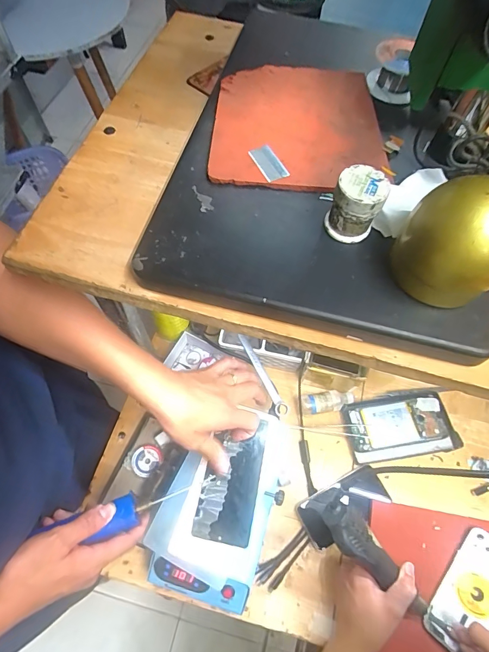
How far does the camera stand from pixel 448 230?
20.9cm

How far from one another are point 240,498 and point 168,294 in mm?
300

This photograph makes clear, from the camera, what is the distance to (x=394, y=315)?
9.60 inches

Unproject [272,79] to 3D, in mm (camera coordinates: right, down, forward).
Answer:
(27, -238, 352)

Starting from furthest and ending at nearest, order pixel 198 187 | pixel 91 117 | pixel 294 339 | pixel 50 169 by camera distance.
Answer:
pixel 91 117 > pixel 50 169 > pixel 198 187 > pixel 294 339

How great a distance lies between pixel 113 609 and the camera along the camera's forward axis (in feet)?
3.49

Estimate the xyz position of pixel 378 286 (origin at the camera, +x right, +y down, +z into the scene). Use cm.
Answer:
(9.3, -2.8, 25.3)

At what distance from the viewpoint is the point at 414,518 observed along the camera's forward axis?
54.9 cm

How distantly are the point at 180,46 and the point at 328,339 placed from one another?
0.38 meters

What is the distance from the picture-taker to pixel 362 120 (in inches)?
12.80

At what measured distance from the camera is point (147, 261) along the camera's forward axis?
25.9cm

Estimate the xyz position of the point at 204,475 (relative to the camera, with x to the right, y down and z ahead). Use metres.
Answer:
(-0.050, 0.188, 0.458)

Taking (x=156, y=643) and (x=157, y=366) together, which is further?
(x=156, y=643)

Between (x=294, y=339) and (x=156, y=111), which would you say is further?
(x=156, y=111)

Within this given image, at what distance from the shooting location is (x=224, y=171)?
0.29m

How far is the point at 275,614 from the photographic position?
503 mm

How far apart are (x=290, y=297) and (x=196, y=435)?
23.6 centimetres

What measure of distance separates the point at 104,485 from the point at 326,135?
0.57m

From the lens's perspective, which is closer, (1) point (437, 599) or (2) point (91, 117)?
(1) point (437, 599)

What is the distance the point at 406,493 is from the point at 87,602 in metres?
1.02

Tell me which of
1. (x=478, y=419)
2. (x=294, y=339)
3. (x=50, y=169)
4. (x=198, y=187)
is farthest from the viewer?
(x=50, y=169)

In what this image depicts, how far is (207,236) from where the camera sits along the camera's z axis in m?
0.27

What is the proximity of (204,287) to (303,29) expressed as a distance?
370 millimetres
